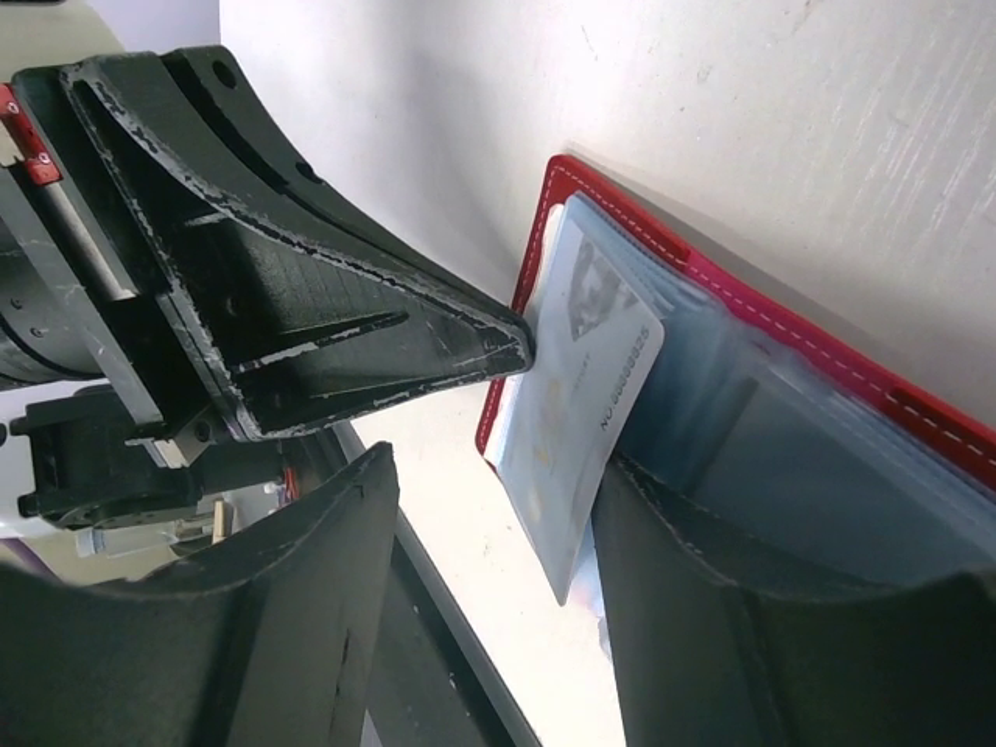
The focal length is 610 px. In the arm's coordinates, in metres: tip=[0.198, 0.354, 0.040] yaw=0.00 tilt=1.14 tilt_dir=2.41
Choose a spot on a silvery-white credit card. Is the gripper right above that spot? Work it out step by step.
Silvery-white credit card: pixel (599, 327)
Where the gripper would land: (560, 439)
Error right in the image ≈ 0.014 m
Error up in the image ≈ 0.031 m
Image right, in the arm's axes = (cos(yaw), sin(yaw)) = (cos(0.00), sin(0.00)) = (1.000, 0.000)
Image up, in the arm's axes = (-sin(yaw), cos(yaw)) = (0.000, 1.000)
Move = error right * image right + error up * image up = 0.014 * (1.000, 0.000) + 0.031 * (0.000, 1.000) = (0.014, 0.031) m
New position = tip + move = (0.198, 0.354) + (0.014, 0.031) = (0.212, 0.385) m
Length of the move = sqrt(0.014^2 + 0.031^2) = 0.034 m
Lined up (within 0.02 m)? 0.034 >= 0.02, so no
